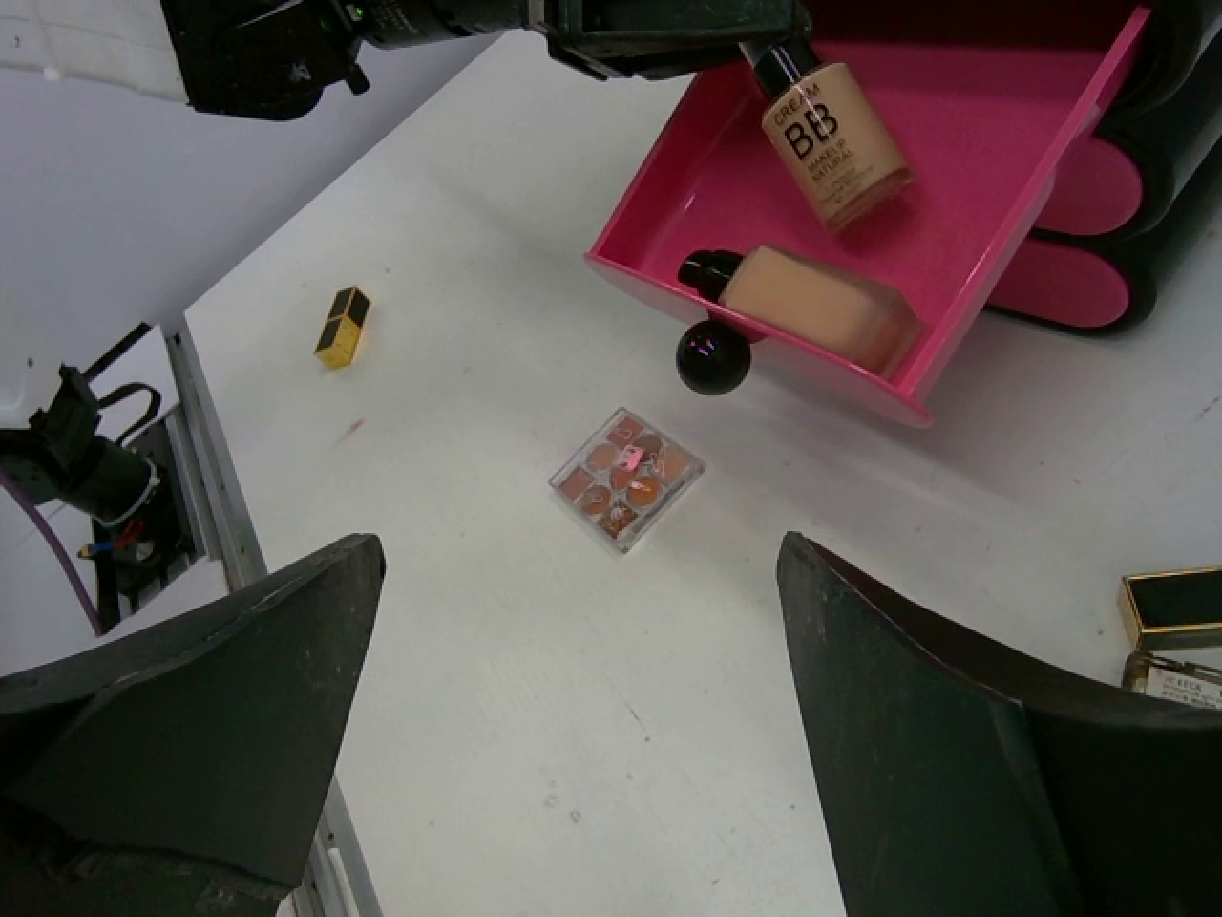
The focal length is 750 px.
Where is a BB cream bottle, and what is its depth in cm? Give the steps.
Location: (837, 149)
Edge pixels: (772, 47), (873, 206)
Size in the image = √((873 - 772)² + (206 - 47)²) = 188 px
True size ≈ 7.0 cm
Distance from the camera = focal length × true size / size in the image = 750 × 7.0 / 188 = 27.9 cm
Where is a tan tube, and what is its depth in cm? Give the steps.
Location: (812, 306)
Edge pixels: (788, 331), (818, 263)
Size in the image = √((818 - 788)² + (331 - 263)²) = 74 px
True size ≈ 2.8 cm
Distance from the camera = focal length × true size / size in the image = 750 × 2.8 / 74 = 28.4 cm
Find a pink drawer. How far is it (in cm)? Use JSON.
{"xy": [659, 201], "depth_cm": 35.4}
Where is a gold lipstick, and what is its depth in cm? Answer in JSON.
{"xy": [342, 327], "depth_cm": 63.2}
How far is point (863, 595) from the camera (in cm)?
11.1
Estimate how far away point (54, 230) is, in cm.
77.5
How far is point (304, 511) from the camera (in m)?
0.557
